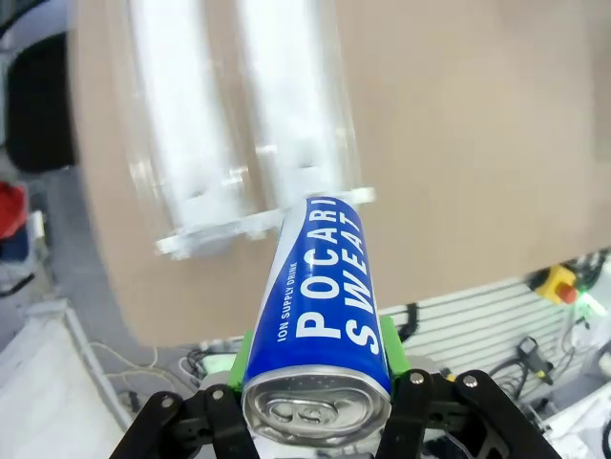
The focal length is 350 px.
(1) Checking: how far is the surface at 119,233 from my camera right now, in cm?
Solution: 37.5cm
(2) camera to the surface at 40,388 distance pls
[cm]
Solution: 106.7cm
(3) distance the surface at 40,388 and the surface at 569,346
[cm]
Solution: 191.5cm
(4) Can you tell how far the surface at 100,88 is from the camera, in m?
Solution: 0.317m
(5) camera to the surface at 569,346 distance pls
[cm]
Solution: 69.9cm
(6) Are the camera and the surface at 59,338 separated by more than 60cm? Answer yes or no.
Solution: Yes
